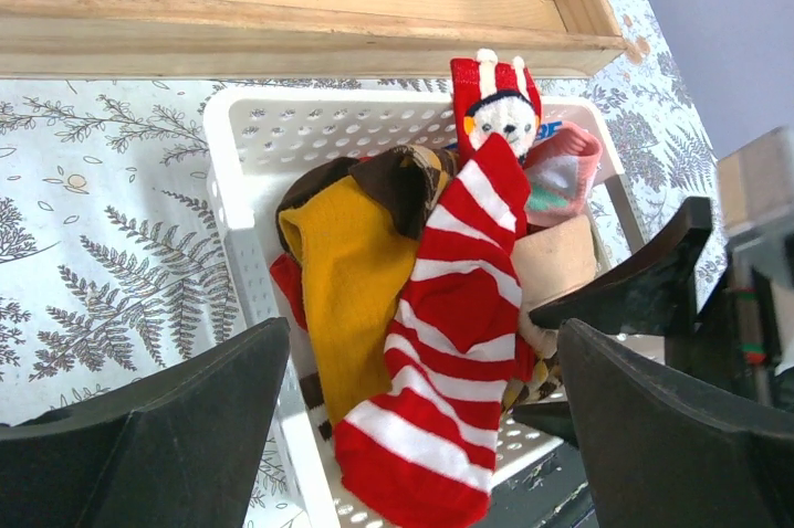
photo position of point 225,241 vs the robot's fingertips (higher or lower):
higher
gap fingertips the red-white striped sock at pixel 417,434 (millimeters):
82
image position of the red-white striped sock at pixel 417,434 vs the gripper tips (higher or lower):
lower
